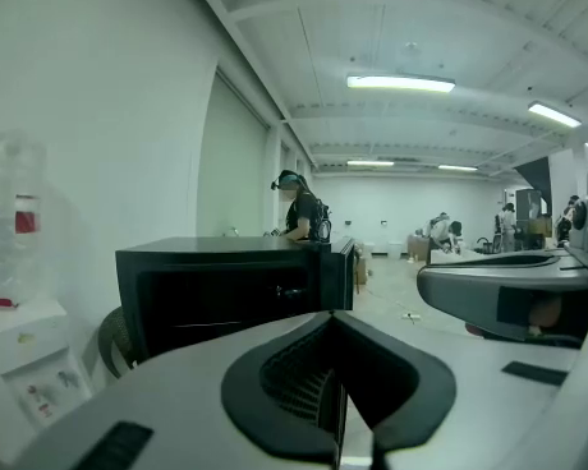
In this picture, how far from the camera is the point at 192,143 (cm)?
122.6 cm
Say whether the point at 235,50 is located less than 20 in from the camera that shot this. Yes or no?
no
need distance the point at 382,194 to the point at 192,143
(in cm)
436.8 cm
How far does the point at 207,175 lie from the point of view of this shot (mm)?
1614 mm
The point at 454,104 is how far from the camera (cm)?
181.7 cm
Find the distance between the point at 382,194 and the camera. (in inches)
174.6 in
